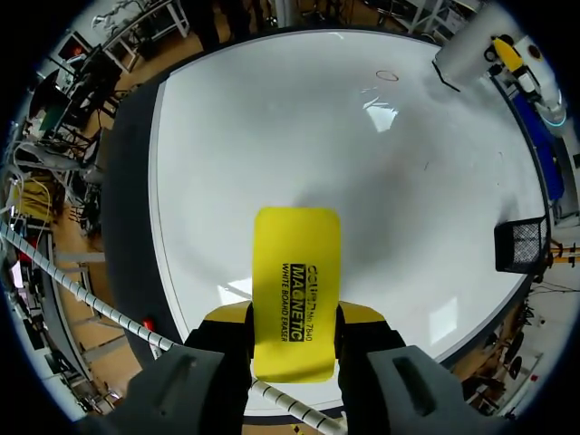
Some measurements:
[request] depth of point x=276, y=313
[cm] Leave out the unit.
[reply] 8.9
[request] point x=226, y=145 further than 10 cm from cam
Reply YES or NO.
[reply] YES
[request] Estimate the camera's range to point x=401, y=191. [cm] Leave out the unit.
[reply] 18.3
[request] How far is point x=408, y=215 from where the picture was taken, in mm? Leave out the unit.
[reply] 180
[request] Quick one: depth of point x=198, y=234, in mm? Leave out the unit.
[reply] 188
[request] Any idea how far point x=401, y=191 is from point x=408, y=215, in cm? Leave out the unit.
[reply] 2.7
